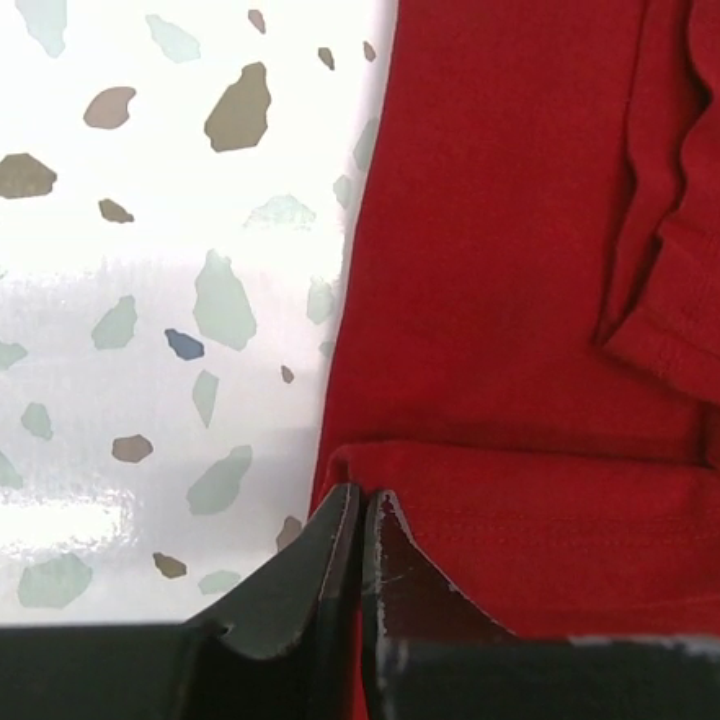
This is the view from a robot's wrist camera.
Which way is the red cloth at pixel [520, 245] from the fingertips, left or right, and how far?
Centering the tool tip on the red cloth at pixel [520, 245] calls for a sideways translation of 1.7in right.

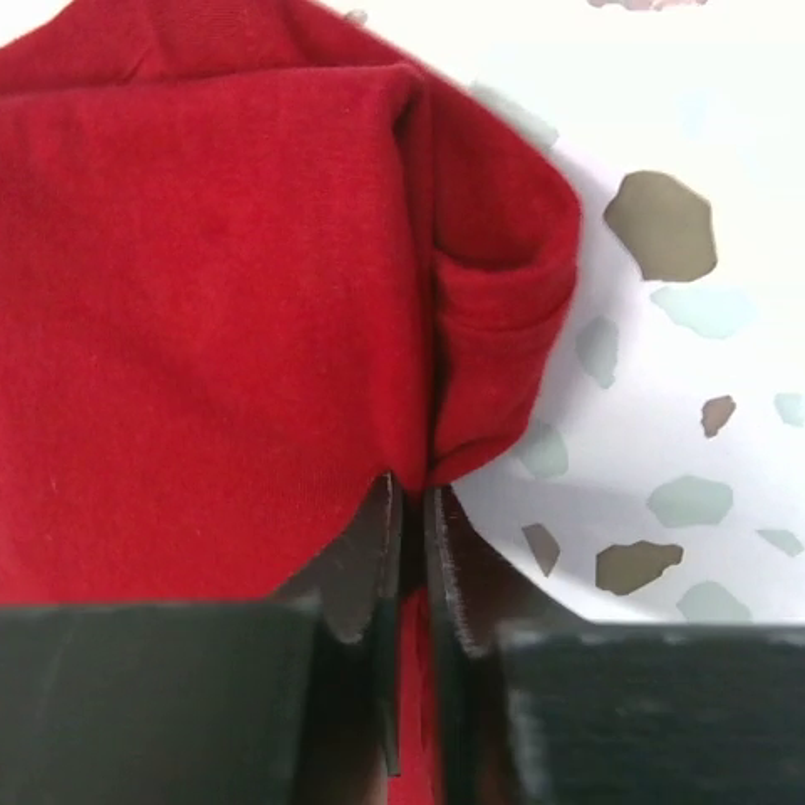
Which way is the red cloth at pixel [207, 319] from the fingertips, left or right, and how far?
Centering the tool tip on the red cloth at pixel [207, 319] calls for a sideways translation of 1.7in left.

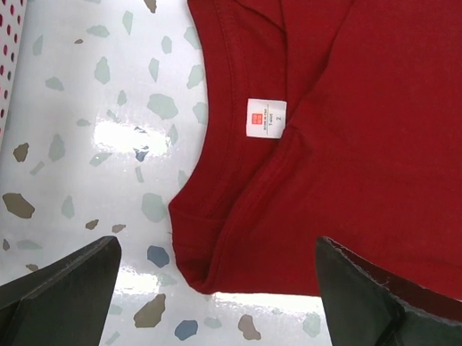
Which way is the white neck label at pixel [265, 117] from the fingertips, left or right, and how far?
Centering the tool tip on the white neck label at pixel [265, 117] calls for a sideways translation of 1.1in right.

